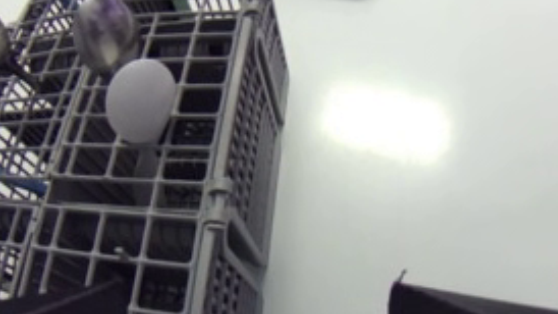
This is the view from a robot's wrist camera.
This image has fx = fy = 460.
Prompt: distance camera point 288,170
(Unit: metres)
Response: 0.297

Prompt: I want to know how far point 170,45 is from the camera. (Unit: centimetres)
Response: 20.2

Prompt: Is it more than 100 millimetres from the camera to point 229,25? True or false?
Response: True.

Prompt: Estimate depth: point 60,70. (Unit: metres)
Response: 0.208

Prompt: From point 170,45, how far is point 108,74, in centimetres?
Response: 3.3

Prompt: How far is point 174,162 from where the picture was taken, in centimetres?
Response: 17.1

